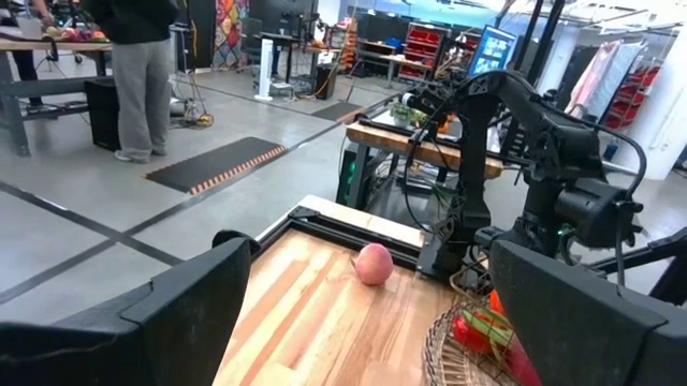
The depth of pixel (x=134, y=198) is 2.446 metres.
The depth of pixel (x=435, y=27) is 5.053 metres.
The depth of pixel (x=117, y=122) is 2.955 metres.
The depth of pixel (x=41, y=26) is 2.693 metres.
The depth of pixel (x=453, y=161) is 1.650 metres.
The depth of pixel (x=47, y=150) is 2.875 metres.
